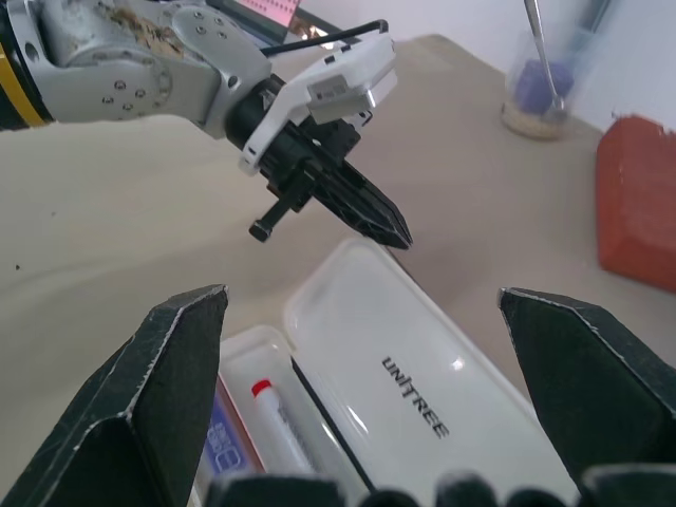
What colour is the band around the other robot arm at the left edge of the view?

Yellow

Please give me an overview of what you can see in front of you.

A robot arm with a black gripper reaches over a beige tabletop towards an open white case, which holds a white marker and a blue item. A red block sits on the right, and a clear cup with a metal utensil in it stands near the back. Dark gripper fingers show at the lower left and right edges of the view.

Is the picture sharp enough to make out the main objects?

Yes, fairly sharp

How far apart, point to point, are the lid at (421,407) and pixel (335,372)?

6.0cm

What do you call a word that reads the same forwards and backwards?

A word that reads the same in both directions is called a palindrome.

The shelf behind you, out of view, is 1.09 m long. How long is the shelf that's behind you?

The shelf behind you is 1.09 m long.

